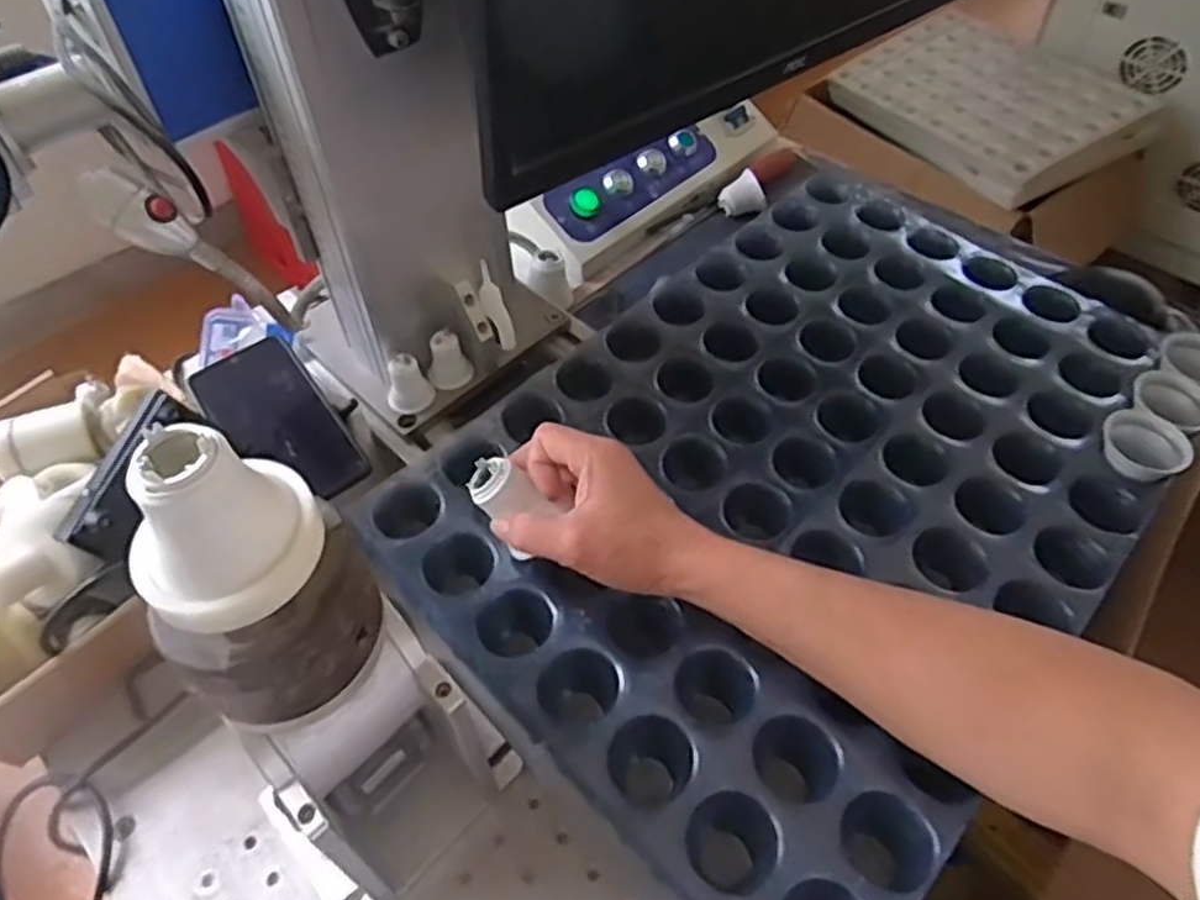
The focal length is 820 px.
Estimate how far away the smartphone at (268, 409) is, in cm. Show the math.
Edge pixels: (228, 356), (333, 500)
True size across the view ≈ 12.6 cm
Apparent size = √((333 − 228)² + (500 − 356)²) = 178 px
Distance from the camera = focal length × true size / apparent size = 820 × 12.6 / 178 = 58.0 cm
